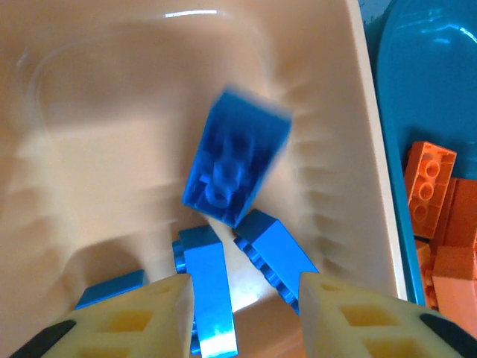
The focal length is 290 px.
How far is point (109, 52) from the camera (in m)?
0.143
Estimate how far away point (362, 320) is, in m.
0.072
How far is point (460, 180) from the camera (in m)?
0.202
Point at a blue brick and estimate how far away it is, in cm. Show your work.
Position in the image: (237, 166)
Opposite edges: (199, 142), (266, 174)
Apparent size = √((266 - 199)² + (174 - 142)²) = 74 px
Real size ≈ 3.4 cm
Depth = focal length × real size / apparent size = 290 × 3.4 / 74 = 13.3 cm
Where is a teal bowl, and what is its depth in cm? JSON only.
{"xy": [432, 74], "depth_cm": 20.6}
